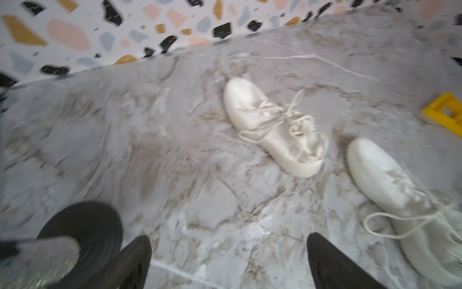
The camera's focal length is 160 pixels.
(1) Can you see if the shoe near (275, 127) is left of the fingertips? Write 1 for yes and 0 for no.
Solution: 0
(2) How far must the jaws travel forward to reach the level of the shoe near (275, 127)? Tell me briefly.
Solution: Looking down the gripper's axis, the fingertips are behind the shoe near (275, 127) by 8.2 inches.
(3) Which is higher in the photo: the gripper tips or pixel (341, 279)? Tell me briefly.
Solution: In the photo, the gripper tips appear higher than pixel (341, 279).
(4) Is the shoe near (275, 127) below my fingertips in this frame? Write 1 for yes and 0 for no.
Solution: 0.
